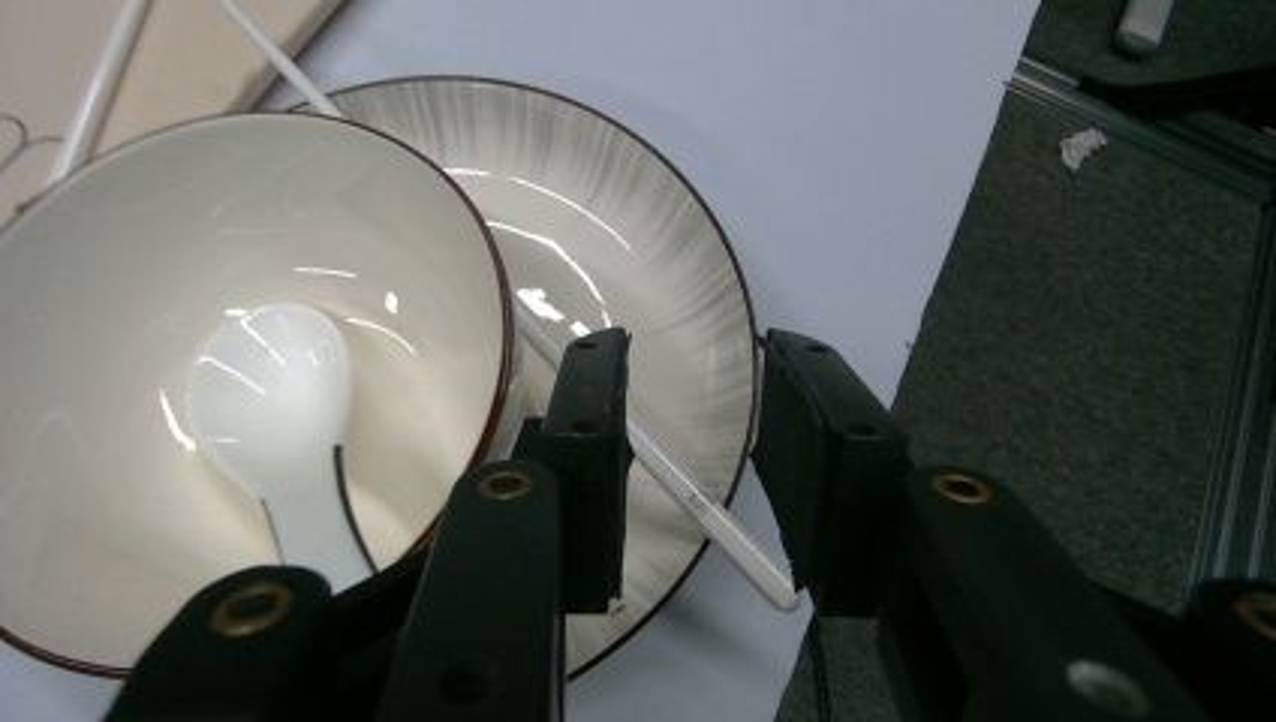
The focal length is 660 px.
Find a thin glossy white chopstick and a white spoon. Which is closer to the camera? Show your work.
Thin glossy white chopstick: pixel (94, 103), depth ≈ 23.1 cm
White spoon: pixel (269, 395), depth ≈ 16.6 cm
Depths: 16.6 < 23.1
Closer to the camera: white spoon
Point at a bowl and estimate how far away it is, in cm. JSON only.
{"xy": [251, 212], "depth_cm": 15.8}
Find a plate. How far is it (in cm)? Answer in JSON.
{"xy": [618, 257], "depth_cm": 20.7}
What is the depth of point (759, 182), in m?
0.23
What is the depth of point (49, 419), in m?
0.14
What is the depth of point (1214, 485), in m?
0.89
